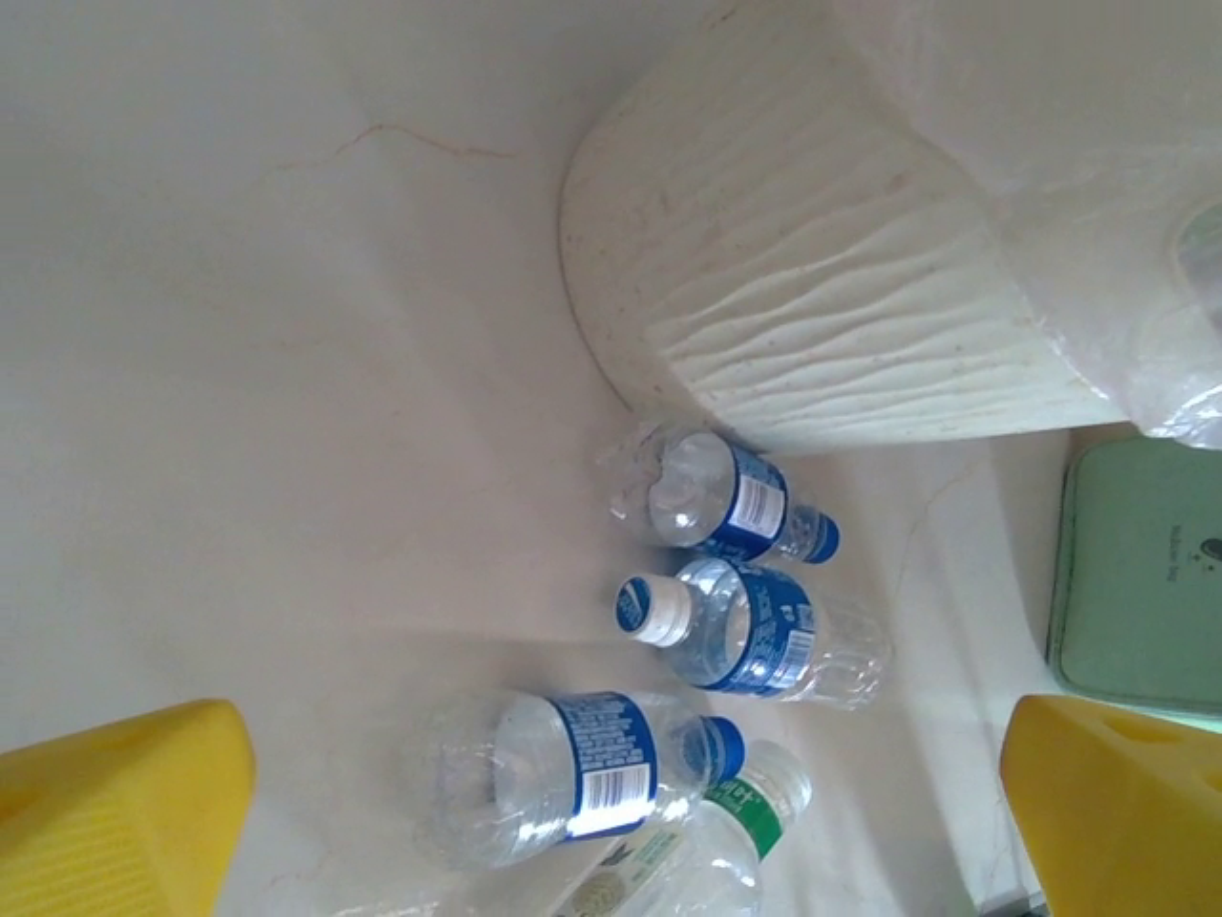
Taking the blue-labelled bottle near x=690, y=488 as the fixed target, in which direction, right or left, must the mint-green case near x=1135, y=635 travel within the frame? left
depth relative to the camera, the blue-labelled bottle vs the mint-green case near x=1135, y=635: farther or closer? closer
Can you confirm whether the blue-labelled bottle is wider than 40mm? yes
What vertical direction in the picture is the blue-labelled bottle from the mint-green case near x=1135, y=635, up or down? up
